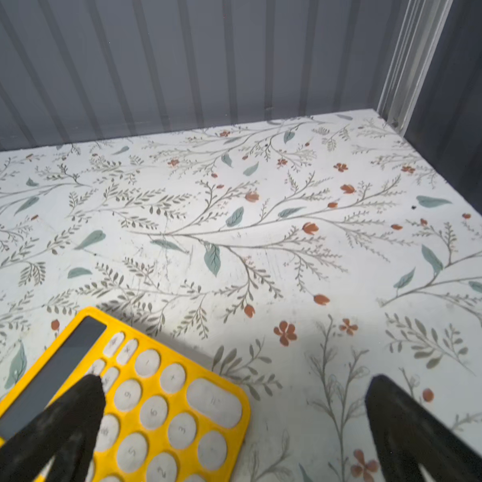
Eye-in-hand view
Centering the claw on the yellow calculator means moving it 3.3 cm left and 7.2 cm down.
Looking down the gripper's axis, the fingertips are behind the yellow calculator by 3.3 cm.
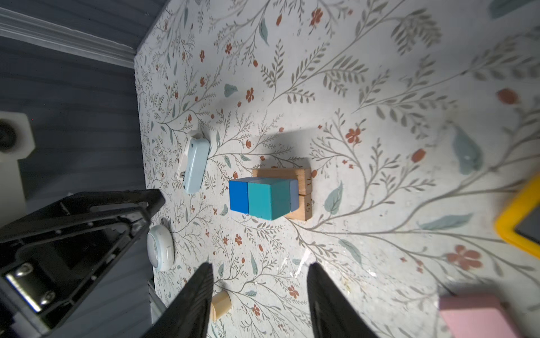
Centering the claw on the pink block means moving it 13.1 cm right and 4.0 cm down.
